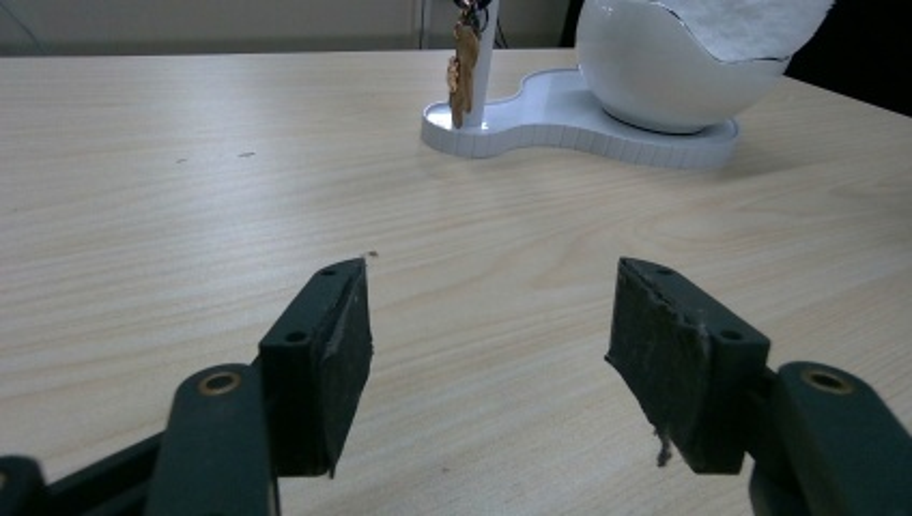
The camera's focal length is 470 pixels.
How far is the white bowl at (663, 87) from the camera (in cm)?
29.8
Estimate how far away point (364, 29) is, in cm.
148.1
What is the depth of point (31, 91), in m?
0.291
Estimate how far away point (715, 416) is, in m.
0.070
